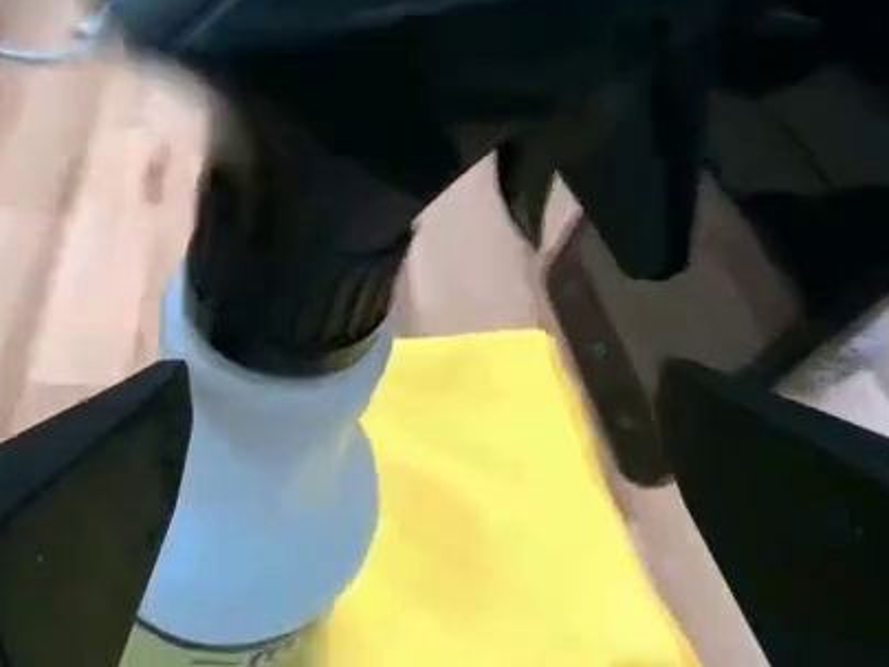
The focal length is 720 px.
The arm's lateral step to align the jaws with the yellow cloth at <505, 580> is 4.6 centimeters right.
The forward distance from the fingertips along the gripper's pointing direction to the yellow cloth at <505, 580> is 13.0 centimeters.
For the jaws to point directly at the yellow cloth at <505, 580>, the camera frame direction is down.
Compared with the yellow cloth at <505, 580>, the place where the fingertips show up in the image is higher.
